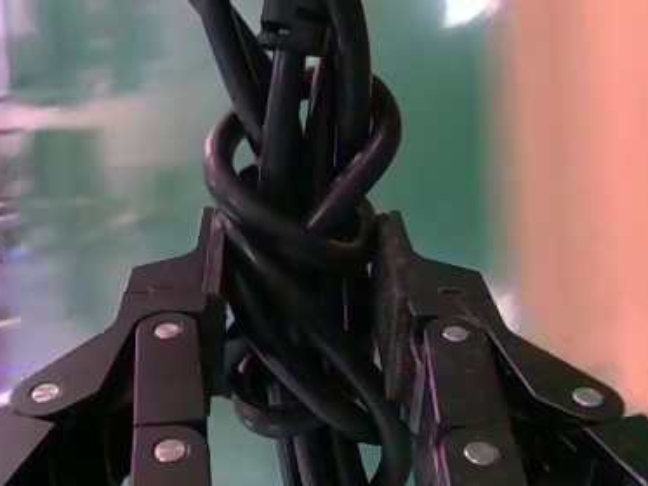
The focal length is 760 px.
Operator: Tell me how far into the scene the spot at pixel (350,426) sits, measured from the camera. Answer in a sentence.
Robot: It's about 14.8 centimeters away.
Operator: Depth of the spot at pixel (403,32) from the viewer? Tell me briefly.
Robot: 44.1 centimeters, roughly.
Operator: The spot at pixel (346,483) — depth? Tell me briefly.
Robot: Roughly 15.3 centimeters from the viewpoint.
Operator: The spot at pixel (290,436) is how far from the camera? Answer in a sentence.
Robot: I'd say 15.5 centimeters.
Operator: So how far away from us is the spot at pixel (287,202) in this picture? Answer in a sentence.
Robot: I'd estimate 15.1 centimeters.
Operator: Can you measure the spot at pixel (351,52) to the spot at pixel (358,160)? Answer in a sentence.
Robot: They're about 2.1 centimeters apart.
